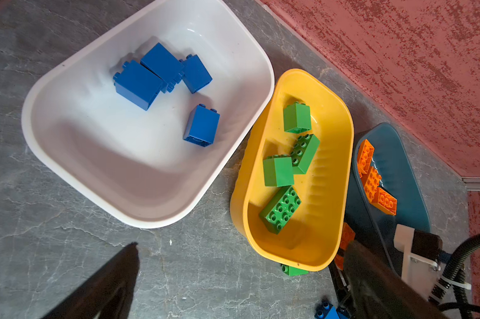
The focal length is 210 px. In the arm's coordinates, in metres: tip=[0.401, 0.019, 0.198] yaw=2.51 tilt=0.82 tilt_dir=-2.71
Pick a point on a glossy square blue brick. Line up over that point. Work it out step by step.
Glossy square blue brick: at (204, 119)
Where the gripper would land: (181, 219)
Offset right in the image ≈ 0.029 m
Offset up in the image ≈ 0.106 m
Image right, in the arm's axes = (cos(yaw), sin(yaw)) = (cos(2.51), sin(2.51)) = (-0.807, 0.590)
Image up, in the arm's axes = (-sin(yaw), cos(yaw)) = (-0.590, -0.807)
Move = offset right · image right + offset up · image up = 0.029 · (-0.807, 0.590) + 0.106 · (-0.590, -0.807) = (-0.086, -0.068) m
Goal = tip + move = (0.401, 0.019) + (-0.086, -0.068) = (0.315, -0.049) m
Length of the move = √((-0.086)² + (-0.068)²) = 0.110 m
Lined up before moving (within 0.02 m)? 0.110 ≥ 0.02, so no
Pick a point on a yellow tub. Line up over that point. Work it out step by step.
Yellow tub: at (304, 246)
Where the gripper would land: (181, 219)
Offset right in the image ≈ 0.196 m
Offset up in the image ≈ -0.054 m
Image right, in the arm's axes = (cos(yaw), sin(yaw)) = (cos(2.51), sin(2.51)) = (-0.807, 0.590)
Image up, in the arm's axes = (-sin(yaw), cos(yaw)) = (-0.590, -0.807)
Move = offset right · image right + offset up · image up = 0.196 · (-0.807, 0.590) + (-0.054) · (-0.590, -0.807) = (-0.126, 0.159) m
Goal = tip + move = (0.401, 0.019) + (-0.126, 0.159) = (0.275, 0.178) m
Length of the move = √((-0.126)² + 0.159²) = 0.203 m
Lined up before moving (within 0.02 m)? 0.203 ≥ 0.02, so no
